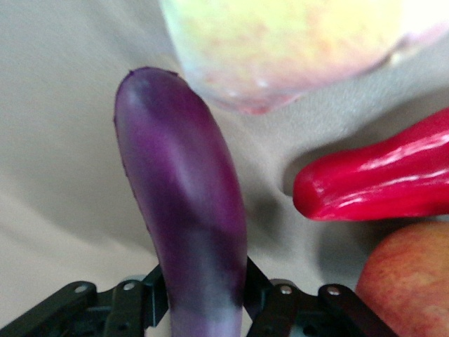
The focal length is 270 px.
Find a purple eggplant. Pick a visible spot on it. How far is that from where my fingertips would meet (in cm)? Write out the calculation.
Where the fingertips would meet: at (209, 274), depth ~ 16.4 cm
Purple eggplant: at (179, 170), depth ~ 8.4 cm
Forward = object depth - fingertip depth = 8.4 - 16.4 = -8.0 cm
Right of the fingertips ~ -0.4 cm
Down from the fingertips ~ -6.3 cm
Total distance = sqrt(forward**2 + right**2 + down**2) = sqrt((-8.0)**2 + (-0.4)**2 + (-6.3)**2) = 10.2 cm
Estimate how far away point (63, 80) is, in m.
0.130
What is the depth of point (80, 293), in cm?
10.7
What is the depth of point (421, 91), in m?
0.116
